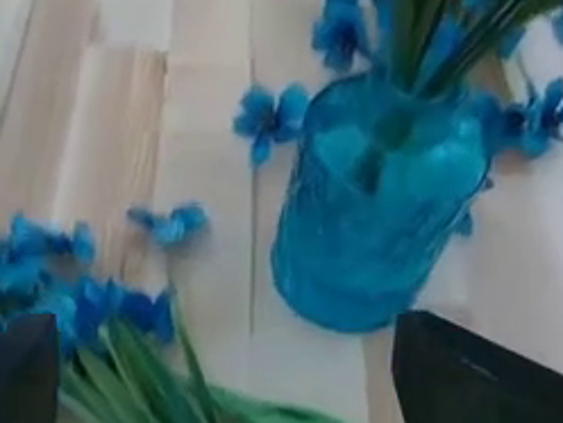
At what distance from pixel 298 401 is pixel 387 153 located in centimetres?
10.0

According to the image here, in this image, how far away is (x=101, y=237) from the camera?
30.7 cm

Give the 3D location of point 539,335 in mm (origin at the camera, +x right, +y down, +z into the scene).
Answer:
(101, 50, 313)

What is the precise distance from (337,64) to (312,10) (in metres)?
0.05

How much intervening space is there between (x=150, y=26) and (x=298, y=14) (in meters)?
0.08

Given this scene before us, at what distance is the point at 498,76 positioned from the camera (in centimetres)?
40.3

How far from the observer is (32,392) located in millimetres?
85

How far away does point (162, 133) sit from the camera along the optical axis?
35.0 cm

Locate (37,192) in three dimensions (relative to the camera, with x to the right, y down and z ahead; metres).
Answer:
(-0.109, -0.009, 0.317)

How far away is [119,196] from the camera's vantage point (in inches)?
12.71

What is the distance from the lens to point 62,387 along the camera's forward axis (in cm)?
24.6

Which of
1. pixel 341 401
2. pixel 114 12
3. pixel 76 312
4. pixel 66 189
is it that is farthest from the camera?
pixel 114 12

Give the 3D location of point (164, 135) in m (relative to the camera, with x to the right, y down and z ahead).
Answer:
(-0.057, -0.036, 0.350)

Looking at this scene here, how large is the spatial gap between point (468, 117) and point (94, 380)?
0.15 meters

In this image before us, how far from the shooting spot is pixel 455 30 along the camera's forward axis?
210mm

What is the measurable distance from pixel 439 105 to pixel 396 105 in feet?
0.04

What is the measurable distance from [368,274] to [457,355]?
0.18m

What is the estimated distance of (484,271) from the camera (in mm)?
328

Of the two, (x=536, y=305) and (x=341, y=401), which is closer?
(x=341, y=401)

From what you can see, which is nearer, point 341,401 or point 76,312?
point 76,312

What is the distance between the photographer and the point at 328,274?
276 millimetres

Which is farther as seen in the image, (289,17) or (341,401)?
(289,17)

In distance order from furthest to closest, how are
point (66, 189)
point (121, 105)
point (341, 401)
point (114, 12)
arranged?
1. point (114, 12)
2. point (121, 105)
3. point (66, 189)
4. point (341, 401)
